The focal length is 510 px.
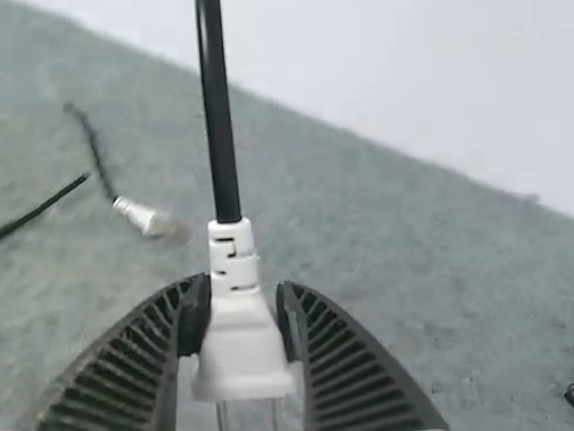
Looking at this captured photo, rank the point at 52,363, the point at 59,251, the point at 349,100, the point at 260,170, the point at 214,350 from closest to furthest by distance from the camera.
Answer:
the point at 214,350
the point at 52,363
the point at 59,251
the point at 260,170
the point at 349,100

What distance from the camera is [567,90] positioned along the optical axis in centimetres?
44.2

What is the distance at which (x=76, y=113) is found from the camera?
0.408 meters

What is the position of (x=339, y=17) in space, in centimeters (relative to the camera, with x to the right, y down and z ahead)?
(4.7, -17.7, 45.3)

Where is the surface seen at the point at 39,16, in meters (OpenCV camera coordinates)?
(-0.245, -0.196, 0.498)

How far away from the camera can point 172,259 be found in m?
0.329

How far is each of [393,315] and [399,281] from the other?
3.3 centimetres

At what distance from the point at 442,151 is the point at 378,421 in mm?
458

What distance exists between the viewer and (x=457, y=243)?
41.9 centimetres

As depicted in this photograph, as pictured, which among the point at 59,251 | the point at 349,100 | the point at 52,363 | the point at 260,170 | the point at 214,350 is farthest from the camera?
the point at 349,100

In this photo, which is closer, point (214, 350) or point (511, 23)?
point (214, 350)

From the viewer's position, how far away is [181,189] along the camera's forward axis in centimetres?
37.7

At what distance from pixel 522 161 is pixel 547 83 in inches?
3.04

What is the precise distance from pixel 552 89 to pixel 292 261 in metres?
0.281

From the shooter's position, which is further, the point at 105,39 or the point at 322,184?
the point at 105,39

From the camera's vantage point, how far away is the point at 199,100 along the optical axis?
1.531ft

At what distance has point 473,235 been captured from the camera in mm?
432

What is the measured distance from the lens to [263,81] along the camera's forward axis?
1.661 feet

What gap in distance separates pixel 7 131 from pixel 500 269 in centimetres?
38.9

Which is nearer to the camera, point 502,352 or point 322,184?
point 502,352

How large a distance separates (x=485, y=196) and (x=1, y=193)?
1.304ft

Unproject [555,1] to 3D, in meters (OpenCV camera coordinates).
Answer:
(0.212, -0.169, 0.404)

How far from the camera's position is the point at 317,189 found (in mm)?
421
